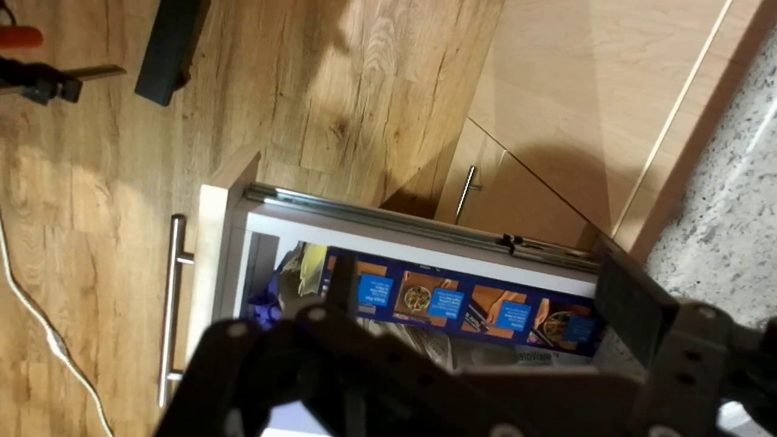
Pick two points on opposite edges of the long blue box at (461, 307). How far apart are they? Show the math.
True size ≈ 5.9 cm
Edges: (456, 335), (468, 273)
Size in the image = √((468 - 456)² + (335 - 273)²) = 63 px
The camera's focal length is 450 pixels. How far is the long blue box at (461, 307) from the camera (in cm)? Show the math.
Depth = focal length × true size / size in the image = 450 × 5.9 / 63 = 42.1 cm
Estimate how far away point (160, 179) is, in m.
1.14
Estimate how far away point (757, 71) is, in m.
0.27
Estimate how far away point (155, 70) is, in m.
0.97
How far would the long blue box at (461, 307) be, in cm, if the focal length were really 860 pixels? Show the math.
Depth = focal length × true size / size in the image = 860 × 5.9 / 63 = 80.5 cm
